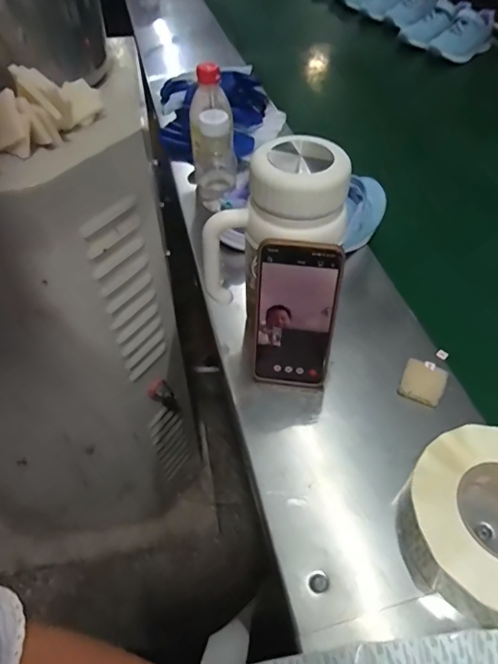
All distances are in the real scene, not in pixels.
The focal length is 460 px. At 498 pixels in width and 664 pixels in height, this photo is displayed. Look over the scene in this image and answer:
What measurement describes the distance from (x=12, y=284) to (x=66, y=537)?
749mm

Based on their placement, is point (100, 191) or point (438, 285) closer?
point (100, 191)

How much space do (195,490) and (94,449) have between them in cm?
41.1

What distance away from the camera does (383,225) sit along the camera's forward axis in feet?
2.787

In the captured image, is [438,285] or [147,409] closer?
[147,409]

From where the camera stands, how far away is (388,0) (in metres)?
1.267

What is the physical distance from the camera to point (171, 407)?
2.771 feet

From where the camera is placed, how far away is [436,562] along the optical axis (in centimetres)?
34.7

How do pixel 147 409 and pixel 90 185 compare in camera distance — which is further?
pixel 147 409

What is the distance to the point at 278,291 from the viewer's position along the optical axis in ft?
1.381

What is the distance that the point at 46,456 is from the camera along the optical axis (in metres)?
0.775

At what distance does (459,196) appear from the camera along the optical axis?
0.809 meters

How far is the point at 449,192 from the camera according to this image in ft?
2.650

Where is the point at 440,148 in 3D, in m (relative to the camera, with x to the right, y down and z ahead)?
(0.329, -0.316, 0.774)

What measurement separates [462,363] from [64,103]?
0.782 metres

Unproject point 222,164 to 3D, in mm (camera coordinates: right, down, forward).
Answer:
(-40, -250, 681)

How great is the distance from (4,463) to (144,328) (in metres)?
0.347

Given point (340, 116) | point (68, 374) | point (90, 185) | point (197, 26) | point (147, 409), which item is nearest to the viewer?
point (90, 185)

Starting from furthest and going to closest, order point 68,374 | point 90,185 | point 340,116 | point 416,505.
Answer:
point 340,116, point 68,374, point 90,185, point 416,505

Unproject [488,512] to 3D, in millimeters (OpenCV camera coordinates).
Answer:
(214, 161, 405)

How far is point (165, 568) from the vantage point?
1014 millimetres

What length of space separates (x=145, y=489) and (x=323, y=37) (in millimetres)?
1407

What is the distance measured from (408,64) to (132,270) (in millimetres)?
1103
